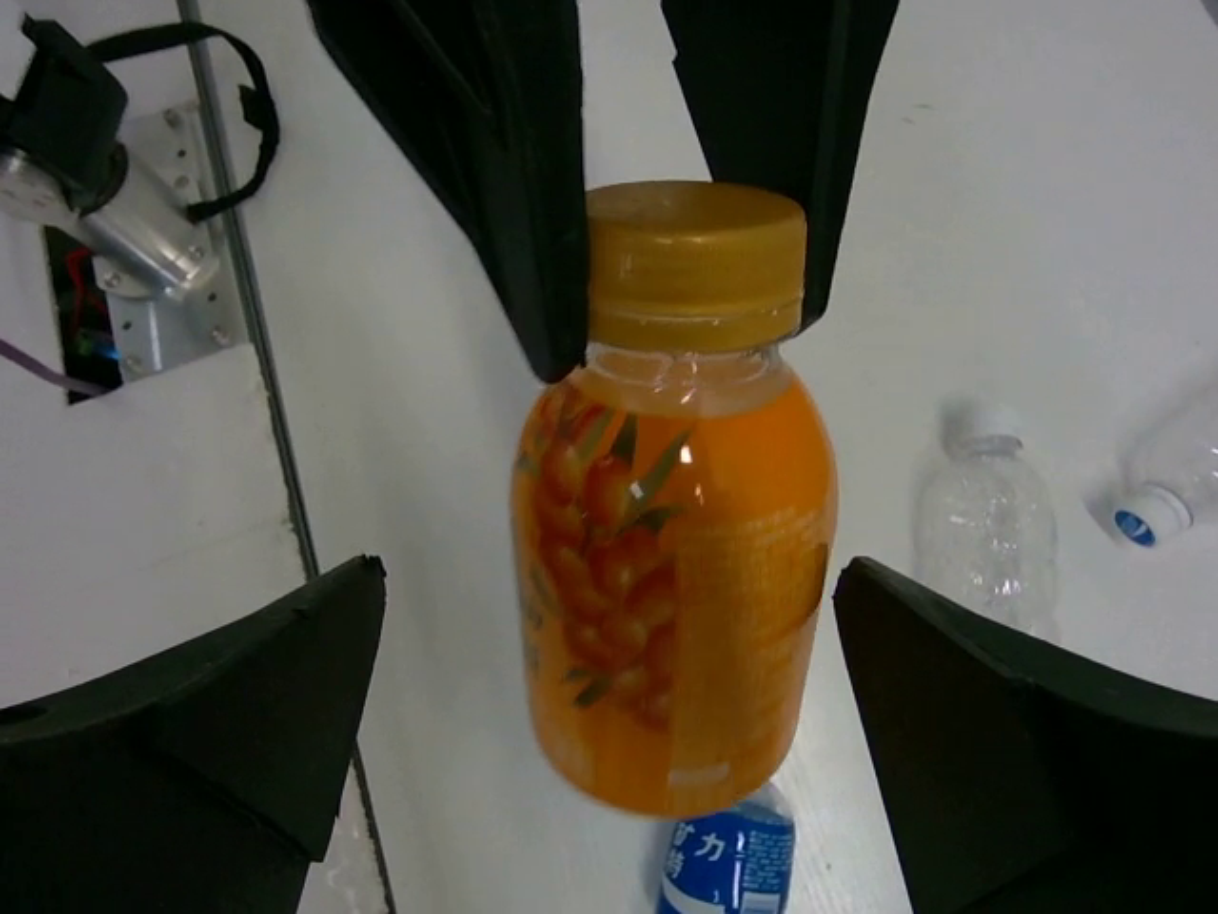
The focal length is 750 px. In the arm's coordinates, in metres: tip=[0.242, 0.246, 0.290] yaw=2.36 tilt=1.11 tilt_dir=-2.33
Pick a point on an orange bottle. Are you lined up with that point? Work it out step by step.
Orange bottle: pixel (674, 476)
Where the gripper would land if lowered straight down: (608, 575)
Error right in the picture ≈ 0.012 m
Error up in the picture ≈ 0.011 m
Picture right, in the arm's axes = (cos(yaw), sin(yaw)) = (cos(2.36), sin(2.36)) = (-0.710, 0.704)
Picture up, in the arm's axes = (-sin(yaw), cos(yaw)) = (-0.704, -0.710)
Move = error right × picture right + error up × picture up = 0.012 × (-0.710, 0.704) + 0.011 × (-0.704, -0.710) = (-0.016, 0.001) m
Goal = tip + move = (0.242, 0.246) + (-0.016, 0.001) = (0.226, 0.247) m
Distance to move = √((-0.016)² + 0.001²) = 0.016 m
Lined up (within 0.02 m)? 0.016 < 0.02, so yes
